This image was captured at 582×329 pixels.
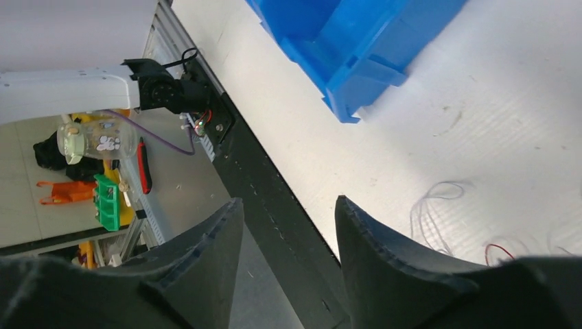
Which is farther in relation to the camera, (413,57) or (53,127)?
(53,127)

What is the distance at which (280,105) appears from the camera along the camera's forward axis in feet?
1.520

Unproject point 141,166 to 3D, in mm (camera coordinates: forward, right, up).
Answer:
(810, -414, 2)

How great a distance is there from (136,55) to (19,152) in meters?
2.512

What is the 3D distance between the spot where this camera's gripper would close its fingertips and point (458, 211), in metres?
0.235

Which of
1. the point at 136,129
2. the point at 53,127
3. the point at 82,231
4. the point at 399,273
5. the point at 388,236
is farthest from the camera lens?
the point at 53,127

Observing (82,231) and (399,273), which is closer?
(399,273)

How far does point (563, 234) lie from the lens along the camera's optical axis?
0.252m

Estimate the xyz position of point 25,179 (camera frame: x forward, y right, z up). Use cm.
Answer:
(238.6, -216.8, -9.9)

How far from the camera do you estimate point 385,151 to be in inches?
13.93

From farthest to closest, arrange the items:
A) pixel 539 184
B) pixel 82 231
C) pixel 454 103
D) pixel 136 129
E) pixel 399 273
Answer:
pixel 82 231 → pixel 136 129 → pixel 454 103 → pixel 539 184 → pixel 399 273

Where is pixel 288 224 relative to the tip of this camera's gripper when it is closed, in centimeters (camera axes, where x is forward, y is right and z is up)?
(32.2, -0.3, -7.3)

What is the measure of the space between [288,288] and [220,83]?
0.391 metres

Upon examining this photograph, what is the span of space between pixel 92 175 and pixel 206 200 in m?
2.322

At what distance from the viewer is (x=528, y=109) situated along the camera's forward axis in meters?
0.261

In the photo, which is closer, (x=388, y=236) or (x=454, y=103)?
(x=388, y=236)

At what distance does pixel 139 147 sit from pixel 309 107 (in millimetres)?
594

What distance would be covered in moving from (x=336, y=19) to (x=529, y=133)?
0.252m

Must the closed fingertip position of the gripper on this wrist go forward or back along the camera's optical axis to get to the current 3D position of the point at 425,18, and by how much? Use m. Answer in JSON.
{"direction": "forward", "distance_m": 0.114}

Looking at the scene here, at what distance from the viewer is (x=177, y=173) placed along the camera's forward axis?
0.713 meters

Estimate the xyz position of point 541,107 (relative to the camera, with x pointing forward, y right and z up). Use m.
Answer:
(0.255, 0.217, 0.052)

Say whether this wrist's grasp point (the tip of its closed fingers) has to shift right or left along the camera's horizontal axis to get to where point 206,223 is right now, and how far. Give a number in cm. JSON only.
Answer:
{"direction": "left", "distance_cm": 2.8}

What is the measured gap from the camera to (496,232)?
11.19 inches

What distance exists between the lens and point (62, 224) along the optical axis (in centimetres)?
235.9

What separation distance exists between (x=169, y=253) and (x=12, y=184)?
3.121 m

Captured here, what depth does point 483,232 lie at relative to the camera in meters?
0.292

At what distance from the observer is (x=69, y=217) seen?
2.417 metres
